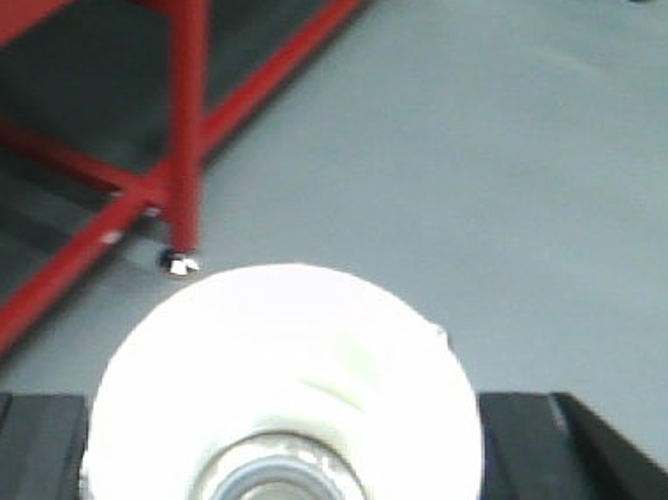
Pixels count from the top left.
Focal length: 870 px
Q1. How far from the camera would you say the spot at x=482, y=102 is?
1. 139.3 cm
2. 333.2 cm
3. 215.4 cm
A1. 3.

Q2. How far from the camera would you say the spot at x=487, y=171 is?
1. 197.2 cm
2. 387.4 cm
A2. 1.

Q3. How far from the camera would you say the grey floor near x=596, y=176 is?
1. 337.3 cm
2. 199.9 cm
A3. 2.

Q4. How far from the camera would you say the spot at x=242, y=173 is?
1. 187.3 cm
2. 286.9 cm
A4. 1.

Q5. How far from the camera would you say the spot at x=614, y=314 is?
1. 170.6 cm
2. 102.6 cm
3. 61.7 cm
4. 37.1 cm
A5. 1.

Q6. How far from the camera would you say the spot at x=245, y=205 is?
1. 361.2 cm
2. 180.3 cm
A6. 2.

